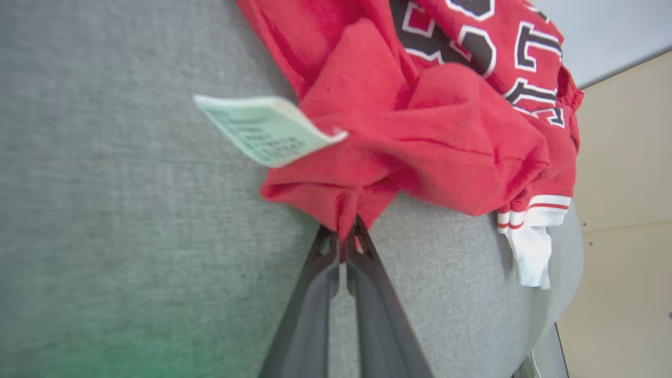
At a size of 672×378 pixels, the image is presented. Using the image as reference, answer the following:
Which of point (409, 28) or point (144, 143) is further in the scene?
point (409, 28)

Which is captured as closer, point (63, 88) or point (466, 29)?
point (63, 88)

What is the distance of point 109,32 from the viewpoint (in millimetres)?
72

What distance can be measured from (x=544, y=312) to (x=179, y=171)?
0.949 feet

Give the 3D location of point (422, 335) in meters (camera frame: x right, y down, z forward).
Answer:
(0.042, 0.073, 0.123)

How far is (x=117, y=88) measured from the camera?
7.0 cm

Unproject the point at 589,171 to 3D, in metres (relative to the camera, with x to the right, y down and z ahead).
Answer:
(0.816, -0.036, 0.792)

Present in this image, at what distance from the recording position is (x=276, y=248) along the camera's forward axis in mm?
87

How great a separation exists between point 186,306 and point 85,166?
44mm

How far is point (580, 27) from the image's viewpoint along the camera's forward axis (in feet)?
2.138

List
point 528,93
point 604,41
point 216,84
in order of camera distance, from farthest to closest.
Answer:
point 604,41 > point 528,93 > point 216,84

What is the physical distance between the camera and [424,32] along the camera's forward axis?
5.10 inches

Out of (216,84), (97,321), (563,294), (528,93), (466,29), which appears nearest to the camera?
(97,321)

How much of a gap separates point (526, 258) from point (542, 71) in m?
0.119

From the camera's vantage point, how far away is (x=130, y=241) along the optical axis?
0.212ft

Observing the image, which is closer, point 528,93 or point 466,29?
point 466,29

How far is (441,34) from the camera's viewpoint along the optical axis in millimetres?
132

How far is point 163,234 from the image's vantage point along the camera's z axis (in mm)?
69

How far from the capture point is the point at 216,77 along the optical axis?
8.7 centimetres

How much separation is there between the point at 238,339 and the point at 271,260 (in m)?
0.024

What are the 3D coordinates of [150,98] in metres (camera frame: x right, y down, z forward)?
(-0.054, -0.025, 0.074)

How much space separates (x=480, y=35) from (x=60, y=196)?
175mm
